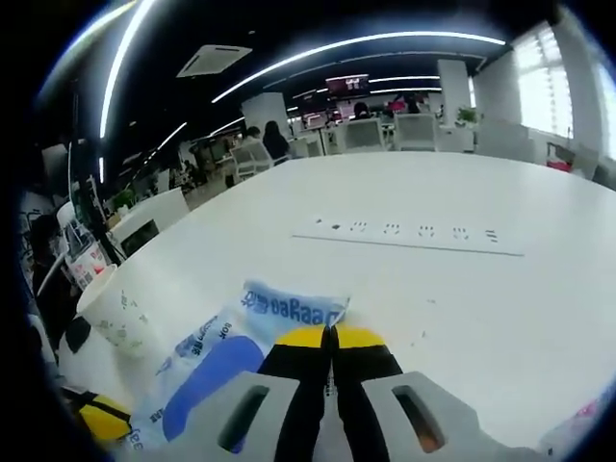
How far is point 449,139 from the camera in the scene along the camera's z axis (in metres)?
2.099

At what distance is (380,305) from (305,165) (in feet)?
2.203

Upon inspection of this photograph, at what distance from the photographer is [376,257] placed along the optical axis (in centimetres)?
20.5

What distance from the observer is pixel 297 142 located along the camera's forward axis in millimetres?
3275

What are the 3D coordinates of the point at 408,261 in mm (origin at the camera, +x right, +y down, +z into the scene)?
(80, 26, 189)

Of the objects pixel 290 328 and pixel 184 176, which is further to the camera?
pixel 184 176

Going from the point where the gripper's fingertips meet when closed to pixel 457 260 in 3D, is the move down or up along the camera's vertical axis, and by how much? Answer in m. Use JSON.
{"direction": "up", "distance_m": 0.030}

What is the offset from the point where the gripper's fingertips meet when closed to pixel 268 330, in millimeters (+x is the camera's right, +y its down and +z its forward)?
(-53, 13, 3)

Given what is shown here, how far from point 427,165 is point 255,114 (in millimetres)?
5174

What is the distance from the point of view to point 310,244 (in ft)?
0.814

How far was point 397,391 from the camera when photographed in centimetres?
5.1

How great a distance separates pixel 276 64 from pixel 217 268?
451.5 cm

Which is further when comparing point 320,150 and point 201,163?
point 201,163

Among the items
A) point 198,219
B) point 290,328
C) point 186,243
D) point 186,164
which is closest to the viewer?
point 290,328

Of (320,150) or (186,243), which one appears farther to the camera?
(320,150)

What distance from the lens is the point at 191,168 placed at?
3991 mm

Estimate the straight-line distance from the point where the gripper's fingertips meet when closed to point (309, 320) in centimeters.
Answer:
2.3

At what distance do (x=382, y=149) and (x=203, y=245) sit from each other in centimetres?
212.7

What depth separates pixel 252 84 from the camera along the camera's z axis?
12.217 feet

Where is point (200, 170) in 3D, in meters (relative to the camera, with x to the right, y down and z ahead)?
(-3.116, -1.587, 4.147)

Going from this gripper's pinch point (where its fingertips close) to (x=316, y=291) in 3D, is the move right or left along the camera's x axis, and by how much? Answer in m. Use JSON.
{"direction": "left", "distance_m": 0.021}

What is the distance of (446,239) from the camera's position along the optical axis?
20.5 centimetres

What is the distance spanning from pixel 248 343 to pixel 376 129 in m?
2.244

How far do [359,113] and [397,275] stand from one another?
2512 millimetres

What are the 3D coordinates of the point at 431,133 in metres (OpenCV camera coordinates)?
(1.142, -1.113, 1.815)

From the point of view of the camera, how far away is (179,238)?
36.4 centimetres

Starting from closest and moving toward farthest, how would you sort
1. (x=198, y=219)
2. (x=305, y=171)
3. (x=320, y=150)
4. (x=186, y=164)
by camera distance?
(x=198, y=219)
(x=305, y=171)
(x=320, y=150)
(x=186, y=164)
